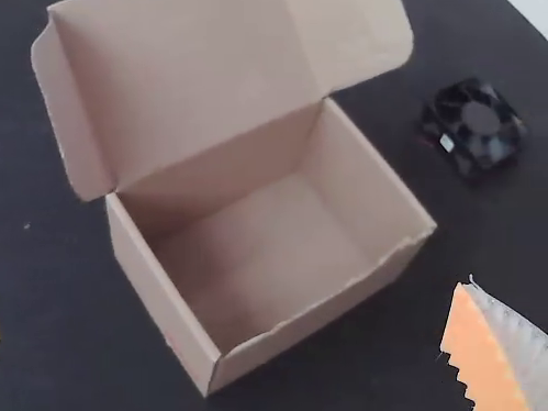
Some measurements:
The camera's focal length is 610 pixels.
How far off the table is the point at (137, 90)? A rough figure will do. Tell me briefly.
Relative to the table, the height of the point at (137, 90) is 0.13 m.
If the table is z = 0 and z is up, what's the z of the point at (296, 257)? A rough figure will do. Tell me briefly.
The point at (296, 257) is 0.00 m above the table.
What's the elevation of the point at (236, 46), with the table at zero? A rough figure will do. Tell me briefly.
Measured up from the table, the point at (236, 46) is at 0.13 m.
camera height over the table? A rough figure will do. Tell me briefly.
The camera is 0.41 m above the table.
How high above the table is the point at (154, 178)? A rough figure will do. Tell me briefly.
Measured up from the table, the point at (154, 178) is at 0.09 m.
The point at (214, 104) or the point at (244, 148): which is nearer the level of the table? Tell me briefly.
The one that's lower is the point at (244, 148).
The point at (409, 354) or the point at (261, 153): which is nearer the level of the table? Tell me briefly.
The one that's lower is the point at (409, 354).
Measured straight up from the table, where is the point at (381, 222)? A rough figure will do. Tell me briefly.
Measured up from the table, the point at (381, 222) is at 0.05 m.
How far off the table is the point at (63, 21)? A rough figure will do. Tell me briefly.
Measured up from the table, the point at (63, 21) is at 0.17 m.
